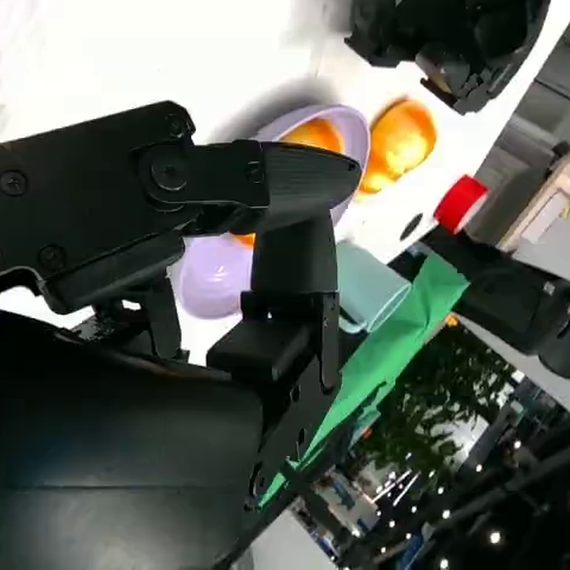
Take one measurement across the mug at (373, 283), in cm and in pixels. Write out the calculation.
Real size ≈ 9.1 cm
Endpoints: (372, 256), (376, 329)
Size in the image = sqrt((376 - 372)^2 + (329 - 256)^2) = 73 px
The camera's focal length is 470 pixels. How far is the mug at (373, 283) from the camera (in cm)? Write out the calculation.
Distance = focal length * real size / size in the image = 470 * 9.1 / 73 = 58.6 cm
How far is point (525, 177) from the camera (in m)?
2.27
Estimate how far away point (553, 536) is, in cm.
406.9
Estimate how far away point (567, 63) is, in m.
2.26
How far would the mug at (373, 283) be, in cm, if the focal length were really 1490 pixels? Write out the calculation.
Distance = focal length * real size / size in the image = 1490 * 9.1 / 73 = 185.7 cm
